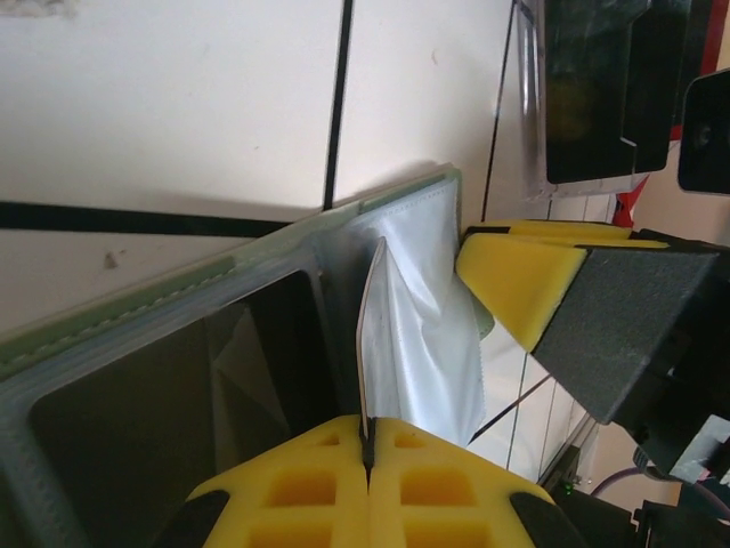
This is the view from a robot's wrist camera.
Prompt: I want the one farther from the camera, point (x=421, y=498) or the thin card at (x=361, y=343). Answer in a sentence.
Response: Of point (x=421, y=498) and the thin card at (x=361, y=343), the one with the larger depth is the thin card at (x=361, y=343).

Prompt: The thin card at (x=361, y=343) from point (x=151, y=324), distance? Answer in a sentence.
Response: The straight-line distance between the thin card at (x=361, y=343) and point (x=151, y=324) is 50 millimetres.

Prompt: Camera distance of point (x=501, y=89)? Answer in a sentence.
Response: The camera is separated from point (x=501, y=89) by 187 millimetres.

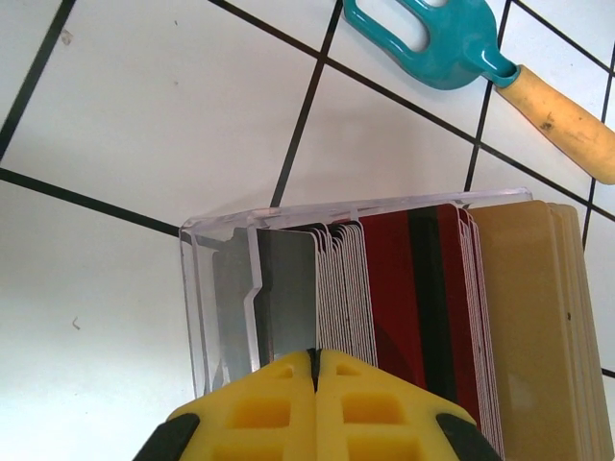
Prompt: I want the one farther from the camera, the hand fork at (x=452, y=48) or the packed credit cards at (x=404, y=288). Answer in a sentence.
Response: Of the hand fork at (x=452, y=48) and the packed credit cards at (x=404, y=288), the one with the larger depth is the hand fork.

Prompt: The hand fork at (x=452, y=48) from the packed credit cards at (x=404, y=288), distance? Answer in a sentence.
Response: The straight-line distance between the hand fork at (x=452, y=48) and the packed credit cards at (x=404, y=288) is 153 millimetres.

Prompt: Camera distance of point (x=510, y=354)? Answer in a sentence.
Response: The camera is separated from point (x=510, y=354) by 120 millimetres.

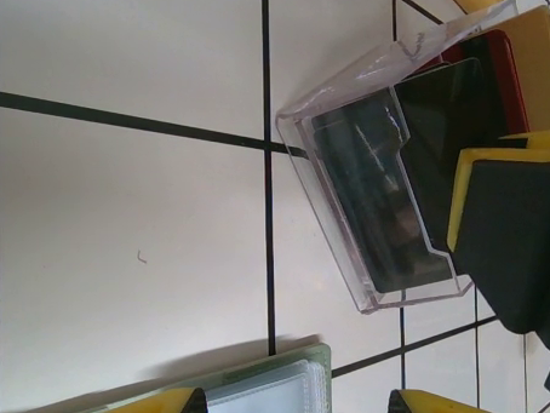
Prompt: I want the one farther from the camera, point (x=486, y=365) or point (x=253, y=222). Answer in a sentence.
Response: Of point (x=486, y=365) and point (x=253, y=222), the one with the larger depth is point (x=486, y=365).

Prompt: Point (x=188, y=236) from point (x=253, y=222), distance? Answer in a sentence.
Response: The straight-line distance between point (x=188, y=236) and point (x=253, y=222) is 31 millimetres.

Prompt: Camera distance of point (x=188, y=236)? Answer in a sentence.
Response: The camera is separated from point (x=188, y=236) by 166 millimetres.

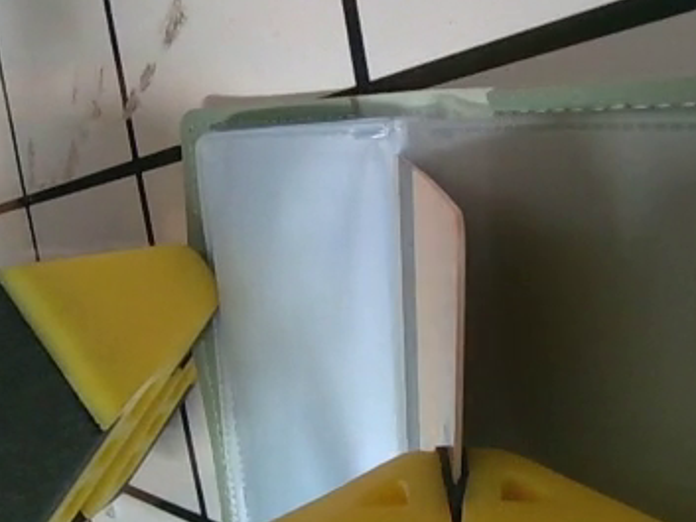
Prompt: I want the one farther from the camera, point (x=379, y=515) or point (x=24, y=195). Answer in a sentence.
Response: Of point (x=379, y=515) and point (x=24, y=195), the one with the larger depth is point (x=24, y=195).

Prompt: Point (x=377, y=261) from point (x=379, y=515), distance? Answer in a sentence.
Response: The straight-line distance between point (x=377, y=261) and point (x=379, y=515) is 64 millimetres.

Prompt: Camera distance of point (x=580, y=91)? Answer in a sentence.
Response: The camera is separated from point (x=580, y=91) by 101 millimetres.

